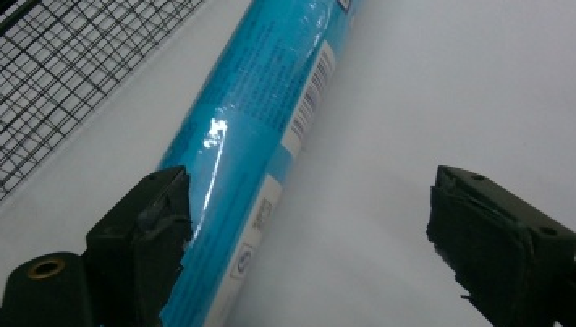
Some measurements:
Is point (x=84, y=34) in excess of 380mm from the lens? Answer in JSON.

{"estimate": false}

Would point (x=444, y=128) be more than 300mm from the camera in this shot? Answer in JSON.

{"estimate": false}

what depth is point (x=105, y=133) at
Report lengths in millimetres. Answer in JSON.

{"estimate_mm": 232}

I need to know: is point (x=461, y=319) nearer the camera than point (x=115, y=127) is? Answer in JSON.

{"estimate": true}

